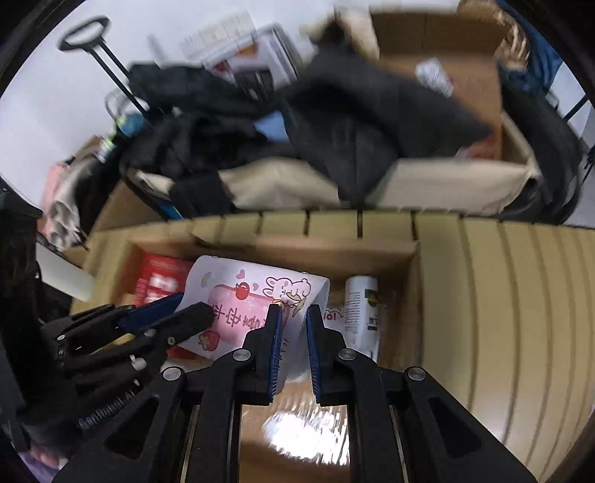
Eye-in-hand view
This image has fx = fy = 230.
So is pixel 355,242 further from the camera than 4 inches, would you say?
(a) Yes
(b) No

(a) Yes

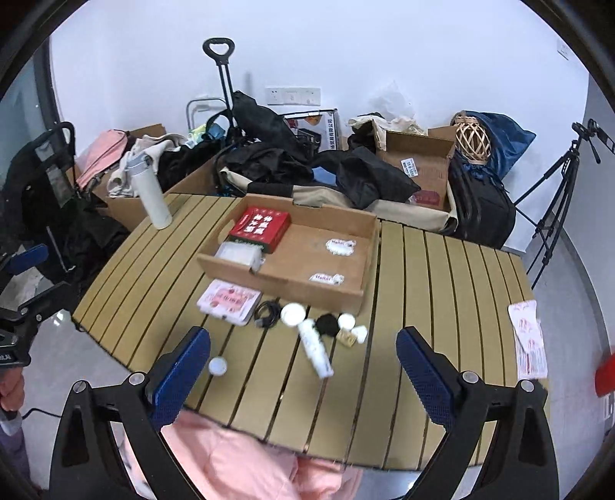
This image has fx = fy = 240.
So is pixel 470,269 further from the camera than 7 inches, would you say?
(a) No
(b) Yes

(b) Yes

